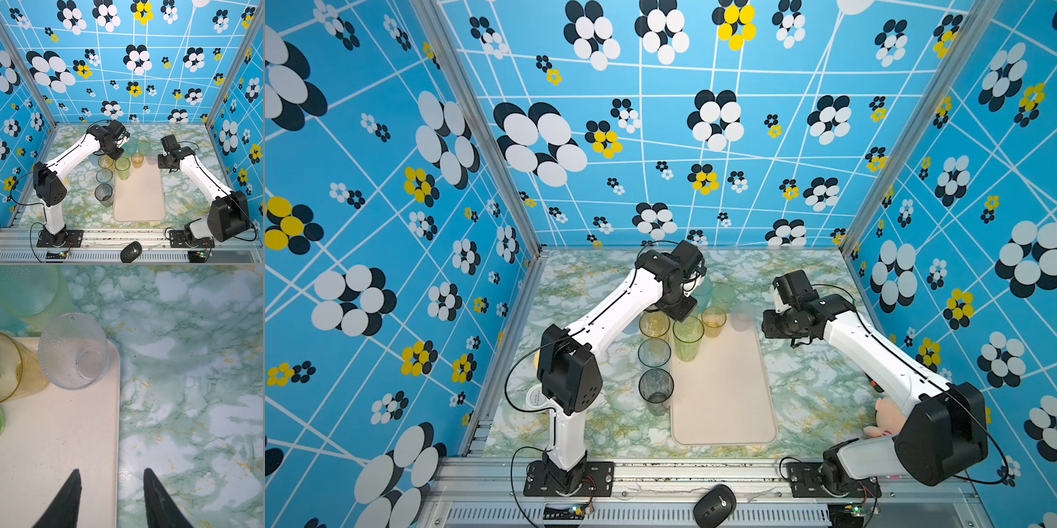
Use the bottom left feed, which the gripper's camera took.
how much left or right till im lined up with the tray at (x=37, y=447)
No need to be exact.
Looks like 12 centimetres to the left.
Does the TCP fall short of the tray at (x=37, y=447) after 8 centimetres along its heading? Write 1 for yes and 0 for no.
1
